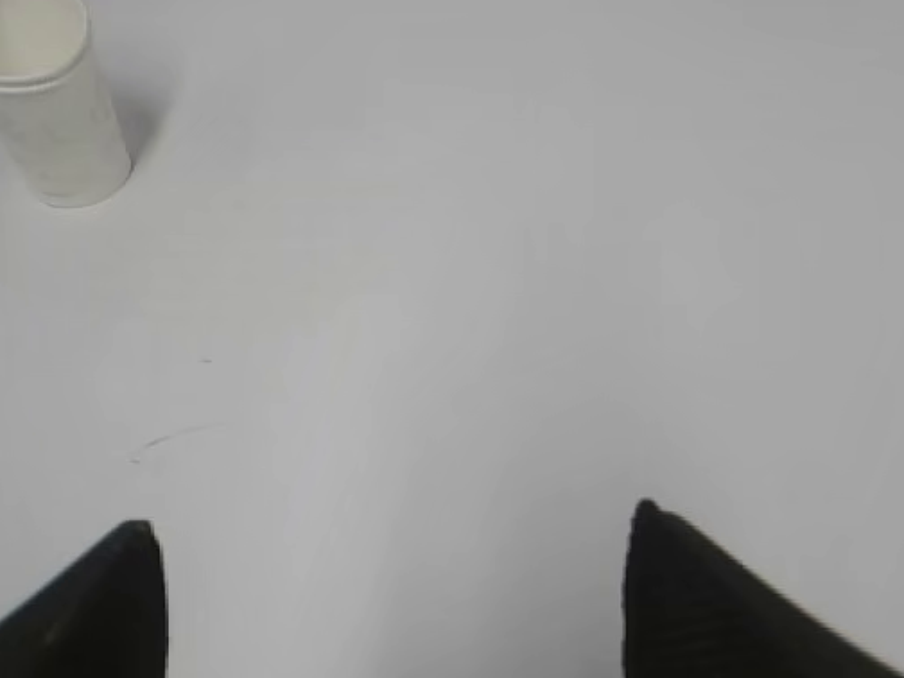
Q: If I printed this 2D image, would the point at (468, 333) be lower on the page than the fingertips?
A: No.
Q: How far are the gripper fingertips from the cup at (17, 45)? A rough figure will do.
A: 41 cm.
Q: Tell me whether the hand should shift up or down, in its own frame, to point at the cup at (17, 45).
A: Up.
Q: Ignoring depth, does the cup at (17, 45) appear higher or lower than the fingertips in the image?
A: Higher.
